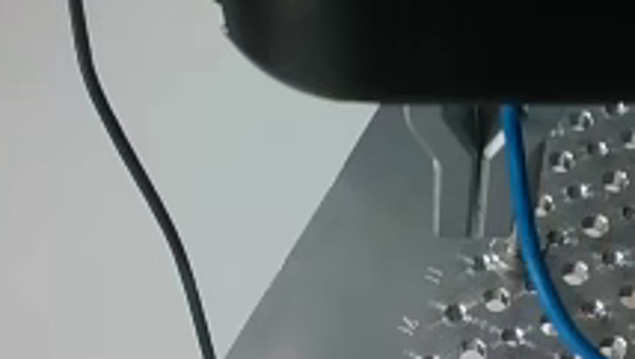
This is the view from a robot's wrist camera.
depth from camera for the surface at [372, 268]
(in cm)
30.7 centimeters
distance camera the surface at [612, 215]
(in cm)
30.4 centimeters
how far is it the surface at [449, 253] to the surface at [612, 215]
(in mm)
58 millimeters
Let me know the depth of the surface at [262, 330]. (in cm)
30.1 centimeters
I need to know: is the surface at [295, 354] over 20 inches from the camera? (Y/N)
N
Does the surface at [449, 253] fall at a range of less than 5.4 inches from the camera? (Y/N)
N
